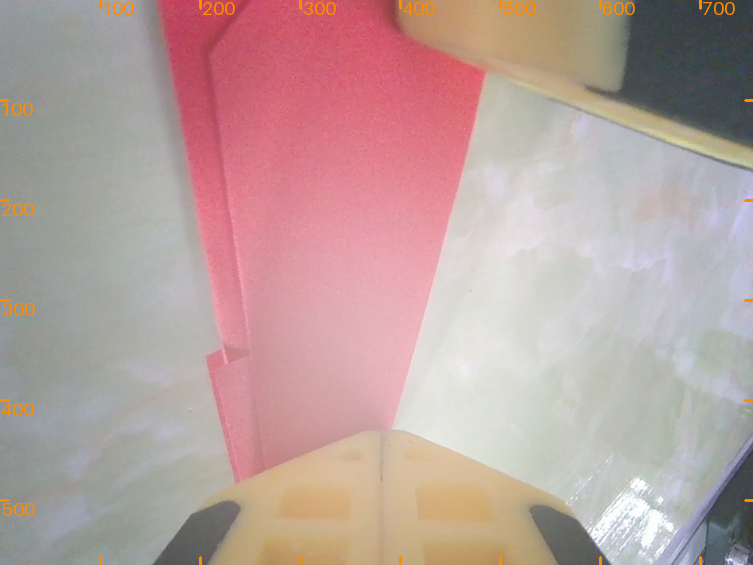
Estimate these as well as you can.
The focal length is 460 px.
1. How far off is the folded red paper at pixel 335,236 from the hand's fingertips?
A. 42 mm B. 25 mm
A. 42 mm
